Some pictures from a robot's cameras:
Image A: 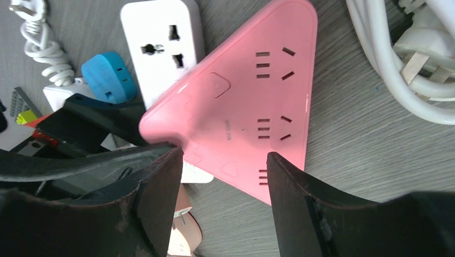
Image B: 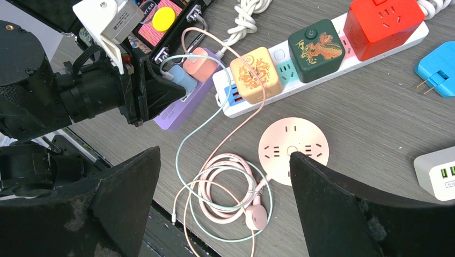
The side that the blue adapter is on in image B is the right.
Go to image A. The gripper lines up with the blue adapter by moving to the left.
